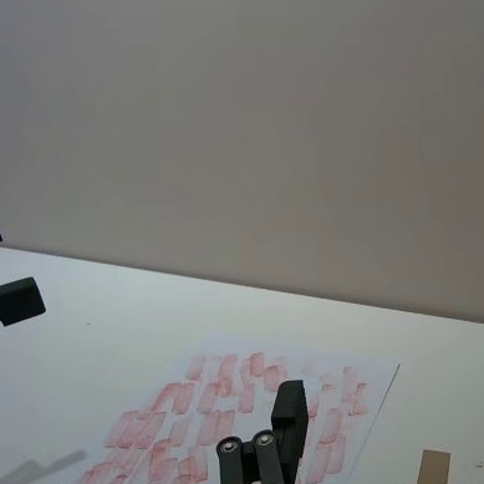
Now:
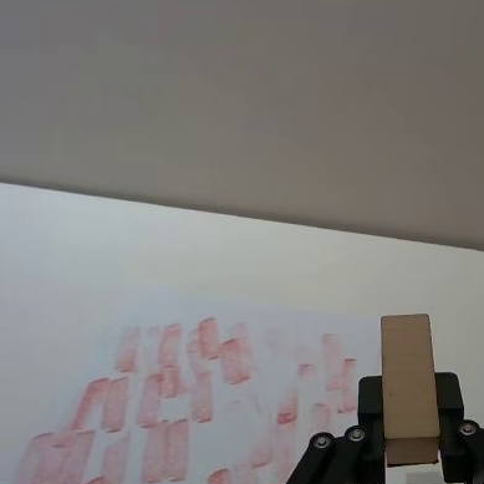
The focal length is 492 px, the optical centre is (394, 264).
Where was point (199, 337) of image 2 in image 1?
[250, 363]
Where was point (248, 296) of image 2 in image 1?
[289, 341]
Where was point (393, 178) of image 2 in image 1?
[408, 261]
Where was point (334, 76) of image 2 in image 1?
[367, 186]
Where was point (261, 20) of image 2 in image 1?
[321, 149]
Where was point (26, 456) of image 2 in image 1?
[118, 422]
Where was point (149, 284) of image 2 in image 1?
[217, 329]
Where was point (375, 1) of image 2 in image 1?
[396, 137]
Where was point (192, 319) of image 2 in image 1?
[246, 351]
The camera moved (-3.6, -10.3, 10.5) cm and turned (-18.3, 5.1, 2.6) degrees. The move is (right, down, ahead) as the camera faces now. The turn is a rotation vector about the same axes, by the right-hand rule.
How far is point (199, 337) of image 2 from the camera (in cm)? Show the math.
In image 1: (250, 363)
Lens distortion: small
With the camera's turn undone = (250, 363) rotated by (18.3, -5.1, -2.6) degrees = (204, 212)
Shift in y = 212 - 337 = -125 px
Pixels from centre = 212 - 264 = -52 px
Depth = (focal length × move down - pixels from centre × move ahead) / shift = (492 × (-10.3) - (-52) × 10.5) / (-125) = (-5067.6 - (-546)) / (-125) = -4521.6 / (-125) = 36.2 cm
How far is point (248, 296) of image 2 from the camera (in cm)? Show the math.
In image 1: (289, 341)
Lens distortion: small
With the camera's turn undone = (289, 341) rotated by (18.3, -5.1, -2.6) degrees = (242, 188)
Shift in y = 188 - 296 = -108 px
Pixels from centre = 188 - 264 = -76 px
Depth = (focal length × move down - pixels from centre × move ahead) / shift = (492 × (-10.3) - (-76) × 10.5) / (-108) = (-5067.6 - (-798)) / (-108) = -4269.6 / (-108) = 39.5 cm
